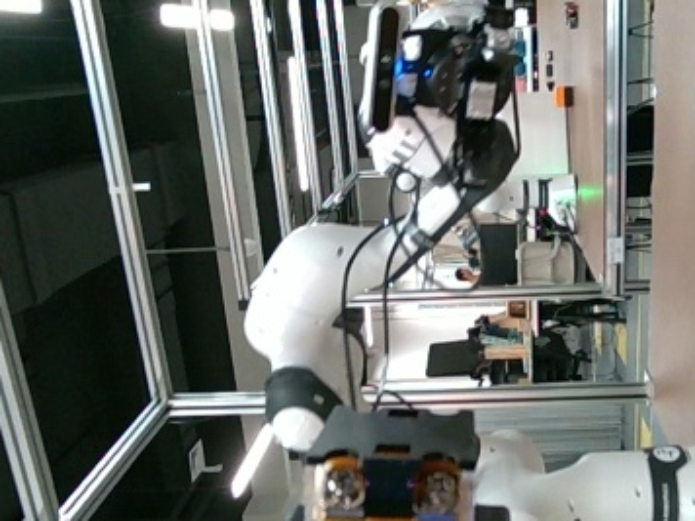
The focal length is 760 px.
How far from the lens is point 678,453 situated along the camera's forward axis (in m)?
0.945

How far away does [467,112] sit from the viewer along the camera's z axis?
0.707 meters

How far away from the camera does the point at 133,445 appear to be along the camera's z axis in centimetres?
171.9

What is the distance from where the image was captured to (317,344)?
35.76 inches

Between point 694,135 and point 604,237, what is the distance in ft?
3.944

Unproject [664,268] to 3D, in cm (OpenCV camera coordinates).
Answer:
(65.1, 1.5, 148.2)

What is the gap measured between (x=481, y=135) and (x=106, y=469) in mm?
1229

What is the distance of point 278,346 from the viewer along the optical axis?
0.920 meters

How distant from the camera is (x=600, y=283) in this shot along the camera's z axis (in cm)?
243.2

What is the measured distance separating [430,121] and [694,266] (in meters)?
0.769

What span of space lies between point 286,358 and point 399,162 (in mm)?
291

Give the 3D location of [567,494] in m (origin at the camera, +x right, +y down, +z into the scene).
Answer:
(0.264, 0.283, 0.878)

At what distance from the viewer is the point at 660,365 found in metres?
1.553

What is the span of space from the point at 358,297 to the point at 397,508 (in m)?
0.800

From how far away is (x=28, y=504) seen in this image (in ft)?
4.497

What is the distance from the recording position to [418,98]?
2.338ft

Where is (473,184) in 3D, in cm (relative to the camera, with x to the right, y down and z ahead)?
(12.4, -7.5, 73.5)
